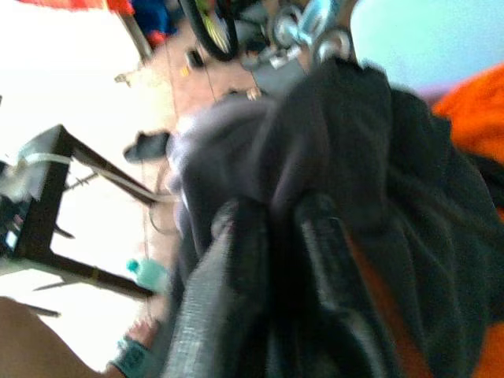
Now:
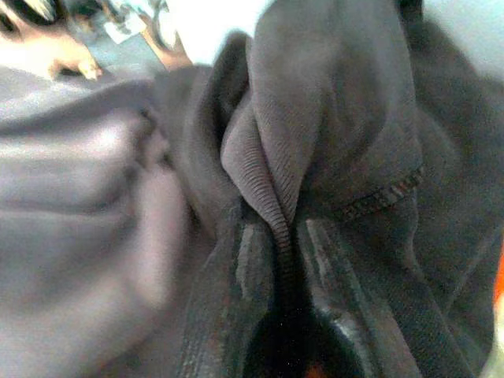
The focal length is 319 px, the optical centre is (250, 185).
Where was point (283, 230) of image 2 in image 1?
moved
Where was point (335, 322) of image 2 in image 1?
on the gripper
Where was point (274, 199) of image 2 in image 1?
moved
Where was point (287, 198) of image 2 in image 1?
moved
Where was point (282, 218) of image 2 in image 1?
moved
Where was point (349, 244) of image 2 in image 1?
on the gripper
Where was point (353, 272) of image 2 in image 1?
on the gripper
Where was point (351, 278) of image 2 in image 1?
on the gripper
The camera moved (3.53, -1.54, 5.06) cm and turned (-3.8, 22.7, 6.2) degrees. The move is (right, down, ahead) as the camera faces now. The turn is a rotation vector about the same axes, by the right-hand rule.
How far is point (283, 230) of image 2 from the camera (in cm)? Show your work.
Same point in image 1: it moved, so can't triangulate
Depth ≈ 7.5 cm
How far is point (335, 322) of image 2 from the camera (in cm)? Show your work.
Same point in image 1: it moves with the camera, so can't triangulate
Depth ≈ 5.6 cm
